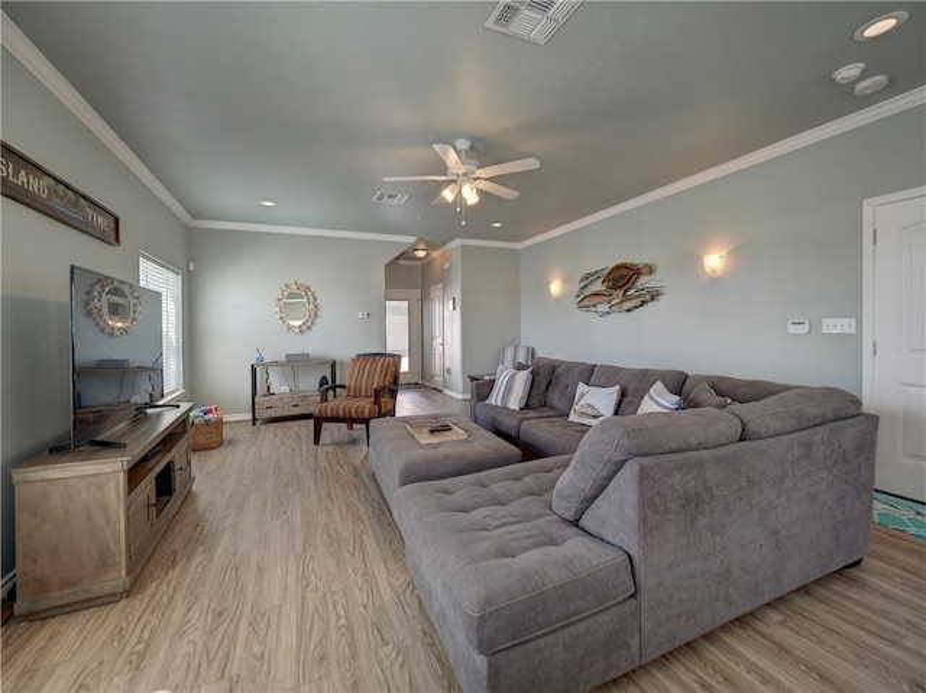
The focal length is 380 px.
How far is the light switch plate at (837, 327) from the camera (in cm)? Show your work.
Edge pixels: (821, 326), (856, 326)
Real size ~ 26.6 cm
Size in pixels = 856 - 821 = 35 px
Depth = focal length * real size / size in pixels = 380 * 26.6 / 35 = 288.8 cm
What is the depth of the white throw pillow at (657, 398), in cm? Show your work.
Edge pixels: (637, 407), (682, 407)
Real size ~ 30.8 cm
Size in pixels = 682 - 637 = 45 px
Depth = focal length * real size / size in pixels = 380 * 30.8 / 45 = 260.1 cm
